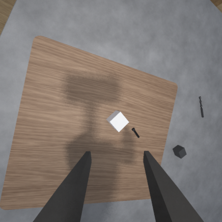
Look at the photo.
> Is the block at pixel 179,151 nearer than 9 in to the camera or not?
no
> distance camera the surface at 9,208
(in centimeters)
26.9 cm, roughly.
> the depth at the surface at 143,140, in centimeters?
34.6 cm.
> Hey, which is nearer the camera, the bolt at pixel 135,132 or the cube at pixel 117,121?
Pretty sure it's the cube.
